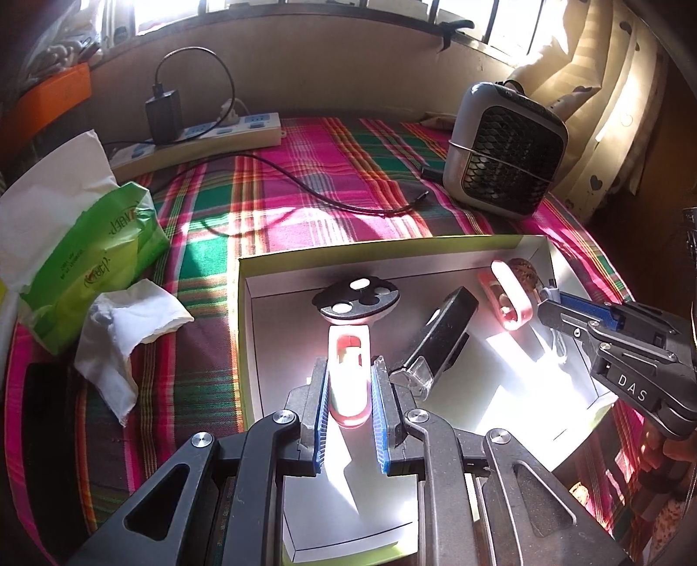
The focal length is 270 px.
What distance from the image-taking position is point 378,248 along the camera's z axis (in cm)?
15.0

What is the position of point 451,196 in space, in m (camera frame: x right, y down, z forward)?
(0.106, -0.102, 0.246)

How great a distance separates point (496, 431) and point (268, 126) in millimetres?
348

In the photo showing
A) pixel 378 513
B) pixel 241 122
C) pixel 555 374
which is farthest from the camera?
pixel 241 122

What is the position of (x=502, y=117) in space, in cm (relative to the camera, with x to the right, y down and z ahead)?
(13.2, -15.3, 16.4)

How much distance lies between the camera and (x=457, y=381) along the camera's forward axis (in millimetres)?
140

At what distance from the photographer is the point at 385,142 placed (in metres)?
0.328

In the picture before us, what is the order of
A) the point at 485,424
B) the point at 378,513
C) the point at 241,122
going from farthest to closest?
the point at 241,122
the point at 485,424
the point at 378,513

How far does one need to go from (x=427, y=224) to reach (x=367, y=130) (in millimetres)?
233

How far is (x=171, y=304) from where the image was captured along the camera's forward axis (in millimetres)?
128

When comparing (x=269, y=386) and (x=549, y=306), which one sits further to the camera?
(x=549, y=306)

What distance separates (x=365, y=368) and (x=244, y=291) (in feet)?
0.240

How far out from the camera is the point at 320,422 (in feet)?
0.257

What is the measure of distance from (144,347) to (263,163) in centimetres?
21.9

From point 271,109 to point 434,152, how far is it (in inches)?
11.45

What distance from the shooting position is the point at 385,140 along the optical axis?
13.13 inches

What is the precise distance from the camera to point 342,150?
29.2 centimetres

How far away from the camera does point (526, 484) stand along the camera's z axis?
4.5 cm

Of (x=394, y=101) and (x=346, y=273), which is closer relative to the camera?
(x=346, y=273)

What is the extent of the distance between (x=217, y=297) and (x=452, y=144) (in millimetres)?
237

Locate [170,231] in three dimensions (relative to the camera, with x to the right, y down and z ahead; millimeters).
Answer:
(-148, -54, 185)

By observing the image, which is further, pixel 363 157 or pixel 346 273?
pixel 363 157

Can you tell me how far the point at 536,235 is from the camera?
18.1 centimetres
